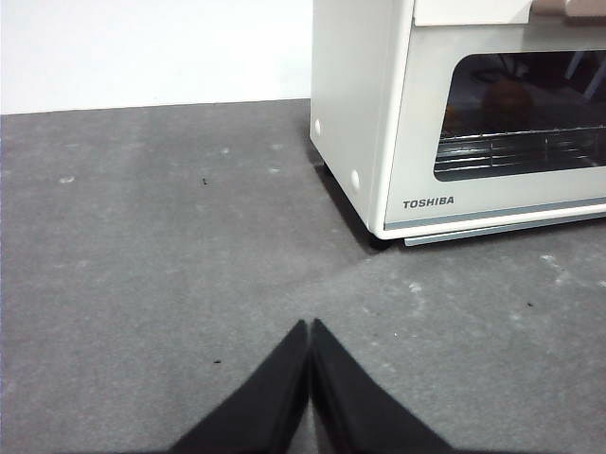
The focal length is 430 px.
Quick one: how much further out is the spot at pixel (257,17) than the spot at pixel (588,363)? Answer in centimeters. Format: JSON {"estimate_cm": 37.1}
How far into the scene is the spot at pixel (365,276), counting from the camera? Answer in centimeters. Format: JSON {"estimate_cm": 33.5}
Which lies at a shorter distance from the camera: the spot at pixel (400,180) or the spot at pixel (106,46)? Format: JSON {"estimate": "spot at pixel (400,180)"}
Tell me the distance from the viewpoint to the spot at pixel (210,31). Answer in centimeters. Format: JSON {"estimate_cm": 63.5}
